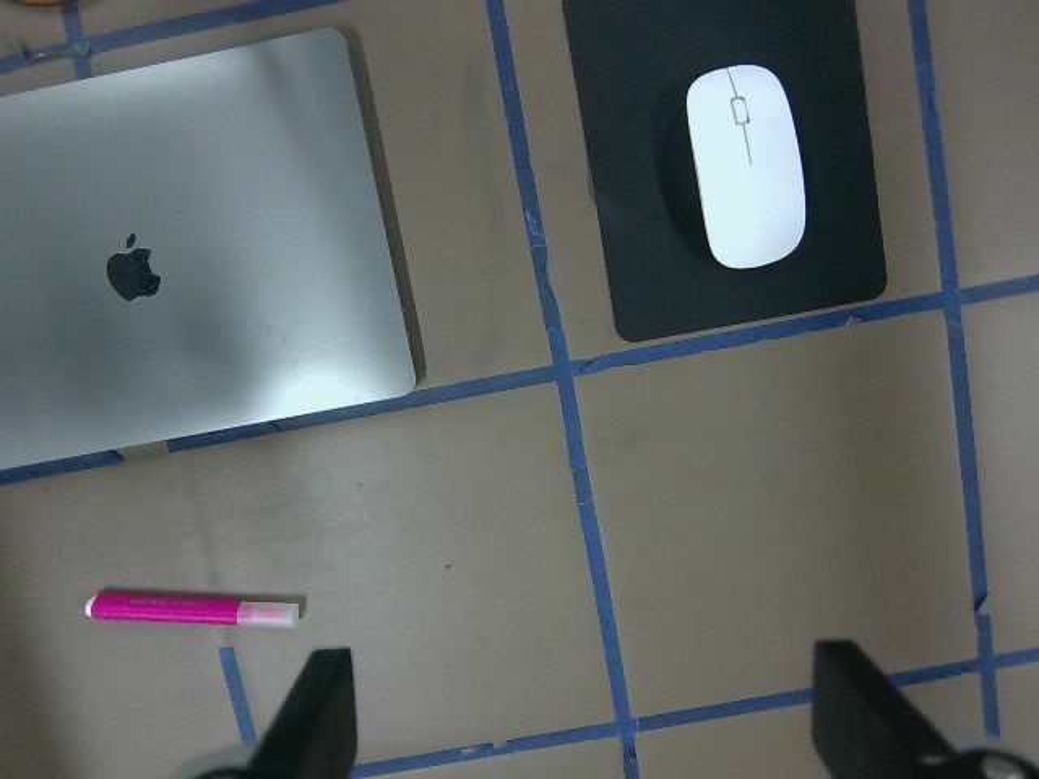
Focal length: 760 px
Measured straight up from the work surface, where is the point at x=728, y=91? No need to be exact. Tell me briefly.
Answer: It's 0.02 meters up.
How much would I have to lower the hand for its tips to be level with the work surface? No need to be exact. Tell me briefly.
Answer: The drop is 0.31 meters.
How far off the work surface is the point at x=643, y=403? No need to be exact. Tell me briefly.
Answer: Its height is 0.00 meters.
